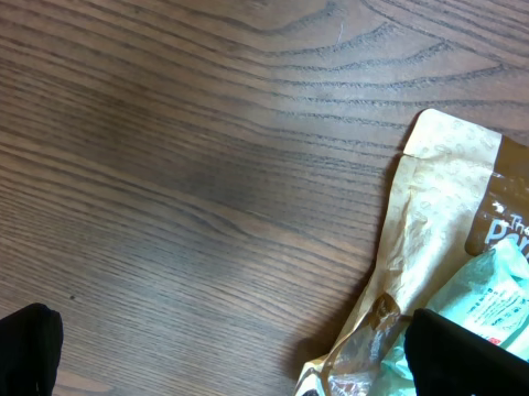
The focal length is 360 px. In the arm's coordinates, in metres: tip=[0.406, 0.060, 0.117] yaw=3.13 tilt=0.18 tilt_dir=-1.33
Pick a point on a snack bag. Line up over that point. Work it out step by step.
Snack bag: at (483, 191)
Going straight down, the gripper lands at: (236, 198)
Offset right in the image ≈ 0.131 m
Offset up in the image ≈ 0.012 m
Image right, in the arm's axes = (cos(yaw), sin(yaw)) = (cos(3.13), sin(3.13)) = (-1.000, 0.012)
Image up, in the arm's axes = (-sin(yaw), cos(yaw)) = (-0.012, -1.000)
Move = offset right × image right + offset up × image up = 0.131 × (-1.000, 0.012) + 0.012 × (-0.012, -1.000) = (-0.131, -0.010) m
Target = tip + move = (0.406, 0.060) + (-0.131, -0.010) = (0.275, 0.050) m
Distance to move = √((-0.131)² + (-0.010)²) = 0.131 m
Lined up before moving (within 0.02 m)? 0.131 ≥ 0.02, so no
